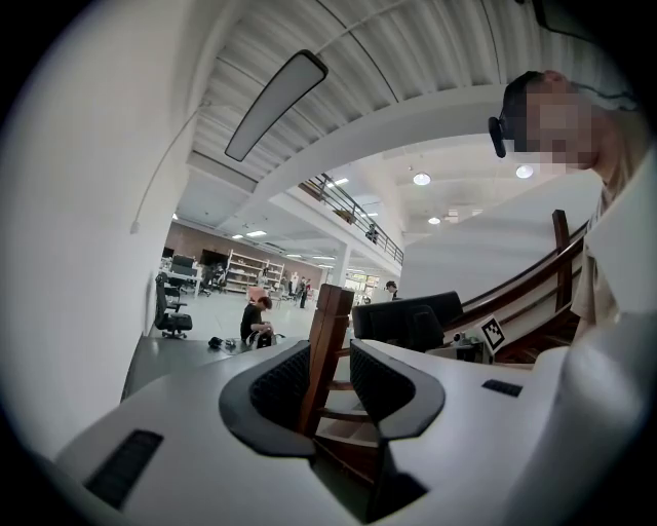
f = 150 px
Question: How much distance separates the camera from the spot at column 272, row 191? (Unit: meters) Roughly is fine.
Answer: Roughly 2.02 meters.

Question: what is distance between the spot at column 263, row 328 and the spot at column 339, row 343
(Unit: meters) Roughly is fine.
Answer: They're about 1.66 meters apart.

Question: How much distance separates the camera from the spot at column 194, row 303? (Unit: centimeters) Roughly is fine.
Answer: I'd say 375 centimeters.

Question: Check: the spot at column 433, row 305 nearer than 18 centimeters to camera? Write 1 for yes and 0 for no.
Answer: 0

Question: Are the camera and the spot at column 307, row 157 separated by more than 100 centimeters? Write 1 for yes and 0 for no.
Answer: 1

